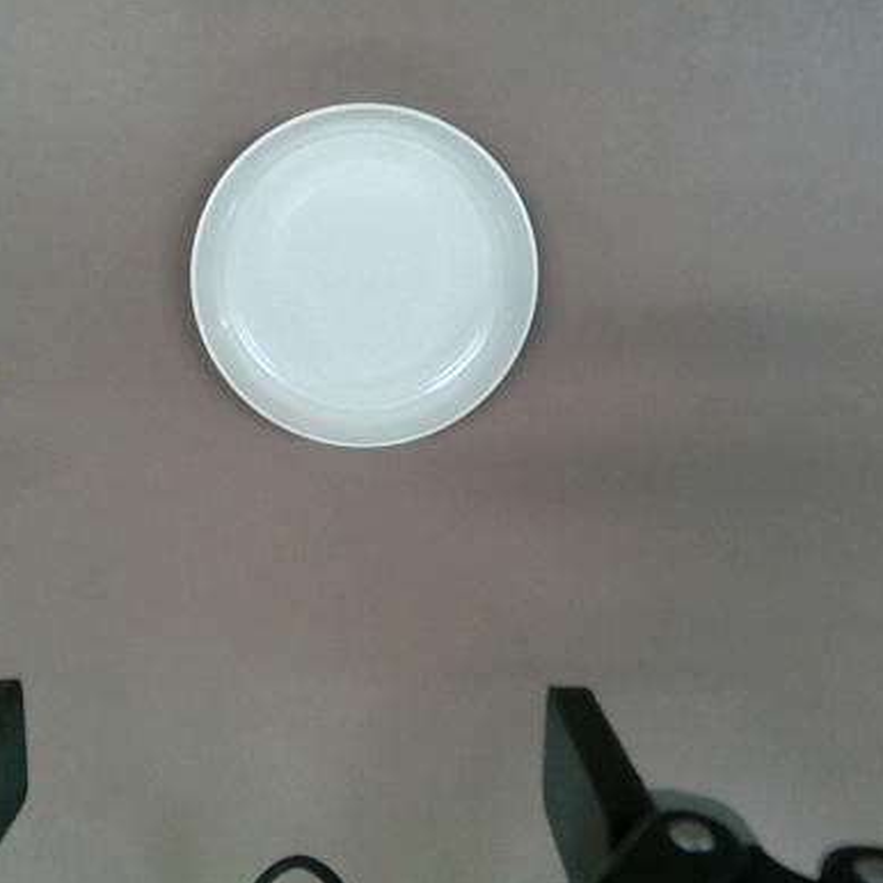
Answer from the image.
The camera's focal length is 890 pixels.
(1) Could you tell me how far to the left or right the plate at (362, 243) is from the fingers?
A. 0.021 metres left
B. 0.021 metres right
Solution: B. 0.021 metres right
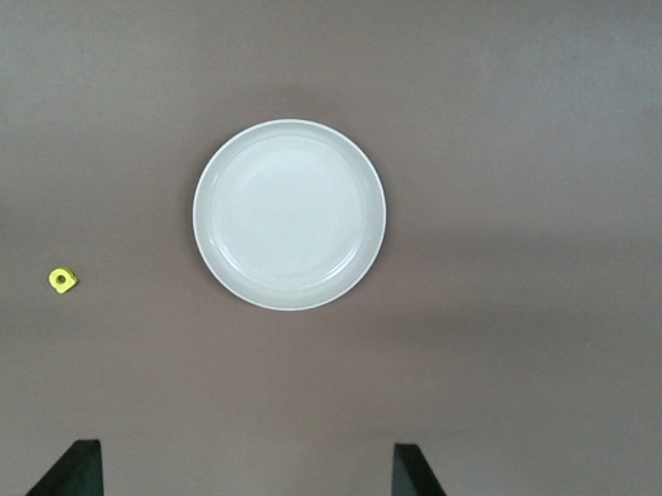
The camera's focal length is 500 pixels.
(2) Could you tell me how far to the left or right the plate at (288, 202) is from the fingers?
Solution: 0.018 metres right
